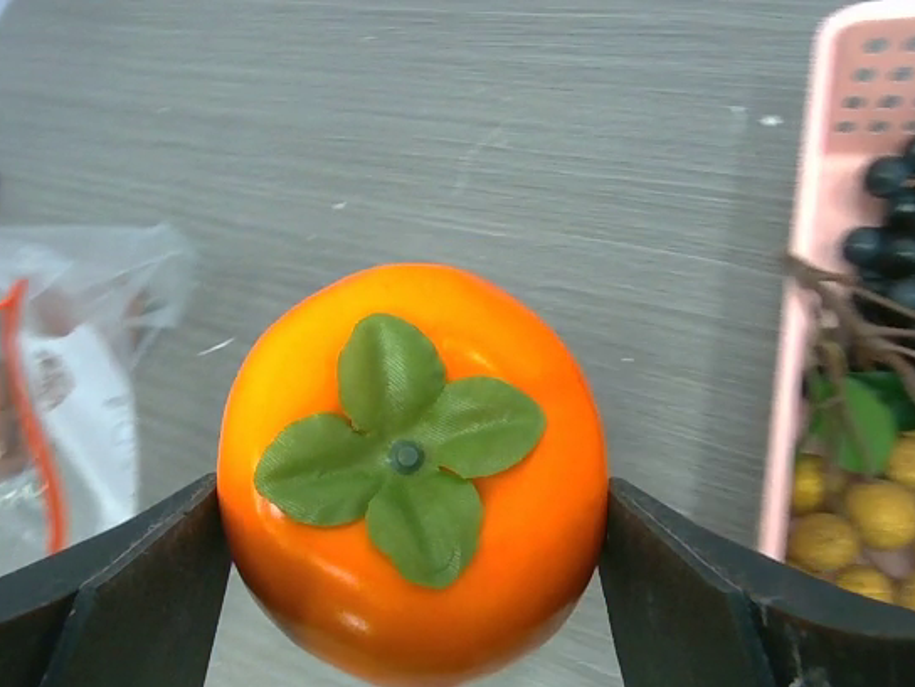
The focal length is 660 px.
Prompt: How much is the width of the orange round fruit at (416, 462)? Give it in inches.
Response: 3.0 inches

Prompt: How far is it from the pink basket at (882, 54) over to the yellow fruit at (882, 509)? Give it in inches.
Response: 8.0 inches

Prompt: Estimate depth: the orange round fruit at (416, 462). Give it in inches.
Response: 4.6 inches

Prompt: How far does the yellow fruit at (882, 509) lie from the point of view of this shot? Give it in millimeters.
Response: 243 millimeters

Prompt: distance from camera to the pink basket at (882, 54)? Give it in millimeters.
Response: 291 millimeters

